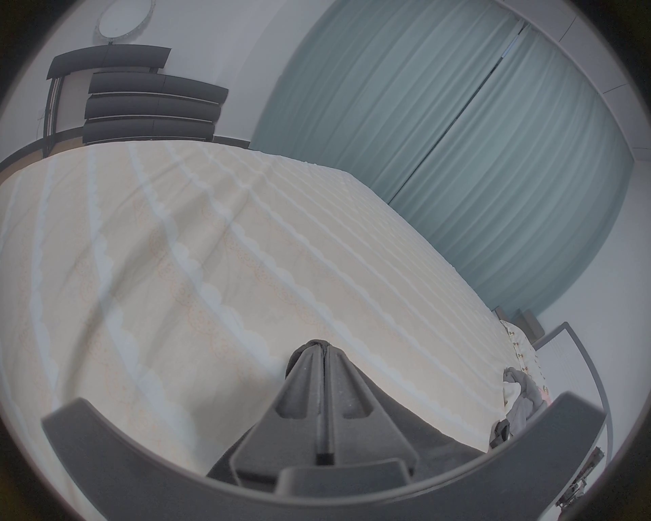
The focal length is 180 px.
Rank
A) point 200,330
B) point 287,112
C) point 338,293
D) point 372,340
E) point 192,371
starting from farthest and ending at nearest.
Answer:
1. point 287,112
2. point 338,293
3. point 372,340
4. point 200,330
5. point 192,371

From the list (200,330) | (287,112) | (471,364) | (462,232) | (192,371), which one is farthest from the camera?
(287,112)

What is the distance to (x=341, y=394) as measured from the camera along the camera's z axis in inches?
2.29

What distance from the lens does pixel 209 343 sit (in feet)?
0.35

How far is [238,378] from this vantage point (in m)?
0.10

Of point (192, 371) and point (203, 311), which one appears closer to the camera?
point (192, 371)

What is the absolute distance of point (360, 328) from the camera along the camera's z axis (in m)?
0.20

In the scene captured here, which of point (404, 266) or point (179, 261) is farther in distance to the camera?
point (404, 266)

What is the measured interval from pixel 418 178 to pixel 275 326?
1.37 m

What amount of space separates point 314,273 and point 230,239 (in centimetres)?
10.8

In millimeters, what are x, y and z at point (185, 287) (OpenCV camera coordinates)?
(-115, 23, 121)

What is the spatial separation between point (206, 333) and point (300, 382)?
9.0 cm

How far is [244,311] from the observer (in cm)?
13.9

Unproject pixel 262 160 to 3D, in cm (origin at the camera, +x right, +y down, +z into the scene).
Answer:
(-16.6, -26.5, 41.6)

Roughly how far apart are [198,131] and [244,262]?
6.012ft

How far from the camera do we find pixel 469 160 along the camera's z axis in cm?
89.3

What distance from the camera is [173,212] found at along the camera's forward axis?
158 mm

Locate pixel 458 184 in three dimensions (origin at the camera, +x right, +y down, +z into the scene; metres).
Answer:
(0.938, -0.535, 0.986)

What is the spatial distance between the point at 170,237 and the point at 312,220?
226 mm

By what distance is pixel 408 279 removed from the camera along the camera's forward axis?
371mm

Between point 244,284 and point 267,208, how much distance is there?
15.2 centimetres

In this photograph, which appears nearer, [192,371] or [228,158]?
[192,371]

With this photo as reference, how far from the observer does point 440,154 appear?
0.98 m
